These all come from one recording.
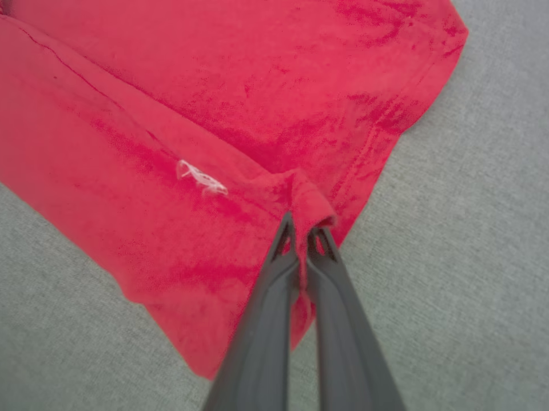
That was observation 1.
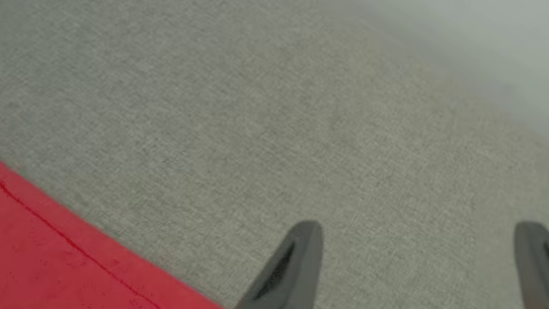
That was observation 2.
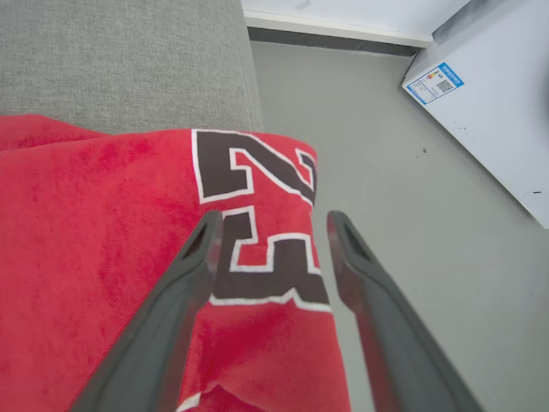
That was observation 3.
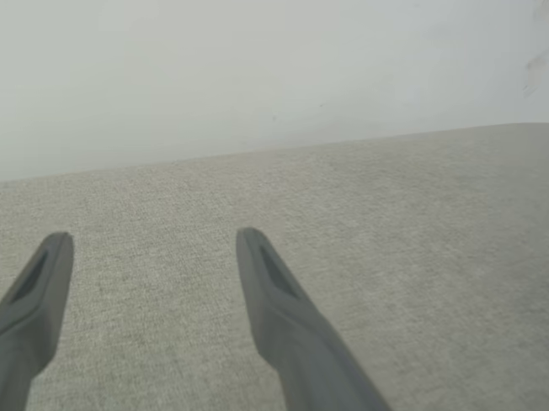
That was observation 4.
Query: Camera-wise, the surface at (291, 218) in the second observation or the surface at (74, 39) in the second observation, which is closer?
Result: Looks like the surface at (291, 218) in the second observation.
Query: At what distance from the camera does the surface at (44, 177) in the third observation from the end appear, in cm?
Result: It's roughly 26.9 cm from the lens.
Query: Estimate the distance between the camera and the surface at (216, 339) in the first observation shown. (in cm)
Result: 14.2 cm.
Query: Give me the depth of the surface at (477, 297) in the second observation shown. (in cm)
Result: Depth: 25.1 cm.
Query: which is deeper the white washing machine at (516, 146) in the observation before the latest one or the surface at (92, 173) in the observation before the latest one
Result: The white washing machine at (516, 146) in the observation before the latest one is the farther one.
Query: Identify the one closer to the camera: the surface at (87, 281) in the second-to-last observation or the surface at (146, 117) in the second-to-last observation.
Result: It's the surface at (87, 281) in the second-to-last observation.
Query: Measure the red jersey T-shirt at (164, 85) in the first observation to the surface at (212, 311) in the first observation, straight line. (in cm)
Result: Estimated: 13.5 cm.
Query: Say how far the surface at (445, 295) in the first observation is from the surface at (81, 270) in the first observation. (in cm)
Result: Just about 19.7 cm.
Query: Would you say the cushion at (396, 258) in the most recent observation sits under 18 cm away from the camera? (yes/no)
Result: No.
